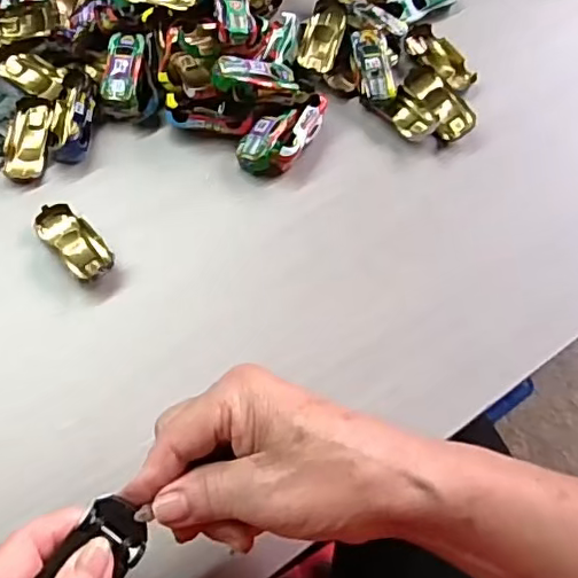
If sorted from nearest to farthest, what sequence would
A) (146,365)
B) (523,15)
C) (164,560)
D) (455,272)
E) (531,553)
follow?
(531,553)
(164,560)
(146,365)
(455,272)
(523,15)

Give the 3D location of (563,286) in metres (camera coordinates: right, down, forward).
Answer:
(0.177, -0.006, 0.437)

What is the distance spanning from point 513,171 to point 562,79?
0.338 ft

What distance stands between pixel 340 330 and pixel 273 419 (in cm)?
14.8

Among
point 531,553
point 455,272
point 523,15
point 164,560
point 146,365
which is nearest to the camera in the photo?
point 531,553

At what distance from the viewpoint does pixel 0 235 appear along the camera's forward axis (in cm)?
41.4

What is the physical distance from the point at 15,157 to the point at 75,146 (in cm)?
4.6

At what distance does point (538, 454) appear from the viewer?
1124 millimetres

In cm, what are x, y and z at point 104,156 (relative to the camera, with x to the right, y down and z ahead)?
(-13.4, -9.7, 44.3)

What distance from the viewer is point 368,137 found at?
1.514 ft

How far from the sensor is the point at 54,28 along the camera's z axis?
1.437ft

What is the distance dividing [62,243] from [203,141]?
124 millimetres

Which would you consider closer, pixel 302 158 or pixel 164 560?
pixel 164 560

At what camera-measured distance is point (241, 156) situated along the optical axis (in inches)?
16.97

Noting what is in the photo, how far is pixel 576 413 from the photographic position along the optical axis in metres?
1.15

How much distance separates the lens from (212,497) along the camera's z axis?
0.939ft

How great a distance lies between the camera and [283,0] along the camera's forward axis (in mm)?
496

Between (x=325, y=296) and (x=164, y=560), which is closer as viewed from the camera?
(x=164, y=560)

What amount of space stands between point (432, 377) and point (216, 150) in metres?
0.21

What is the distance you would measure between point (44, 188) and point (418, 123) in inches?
10.75

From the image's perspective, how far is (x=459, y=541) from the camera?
0.941ft

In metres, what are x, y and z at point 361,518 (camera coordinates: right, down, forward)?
(0.027, 0.088, 0.274)

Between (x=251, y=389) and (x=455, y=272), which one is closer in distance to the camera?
(x=251, y=389)
